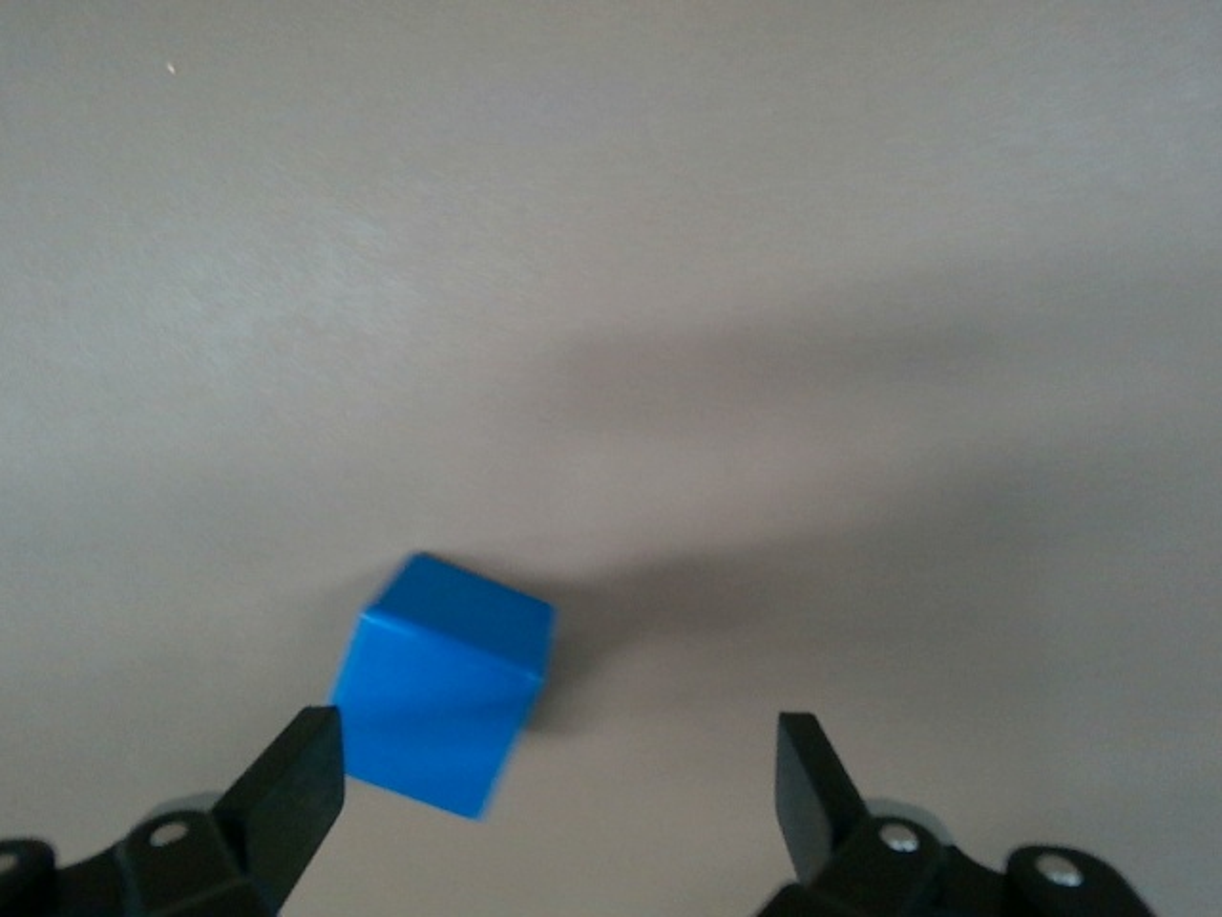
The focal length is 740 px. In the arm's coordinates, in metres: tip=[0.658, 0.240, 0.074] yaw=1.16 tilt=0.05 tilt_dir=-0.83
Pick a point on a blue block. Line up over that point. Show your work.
Blue block: at (443, 669)
Where the gripper would land: (585, 605)
Gap right in the picture ≈ -0.034 m
Gap up in the picture ≈ 0.000 m
Picture right, in the arm's axes = (cos(yaw), sin(yaw)) = (cos(1.16), sin(1.16)) = (0.399, 0.917)
Picture up, in the arm's axes = (-sin(yaw), cos(yaw)) = (-0.917, 0.399)
Move = gap right * picture right + gap up * picture up = -0.034 * (0.399, 0.917) + 0.000 * (-0.917, 0.399) = (-0.014, -0.031) m
Target = tip + move = (0.658, 0.240) + (-0.014, -0.031) = (0.644, 0.209) m
Length of the move = sqrt((-0.014)^2 + (-0.031)^2) = 0.034 m
Lined up before moving (within 0.02 m)? 0.034 >= 0.02, so no
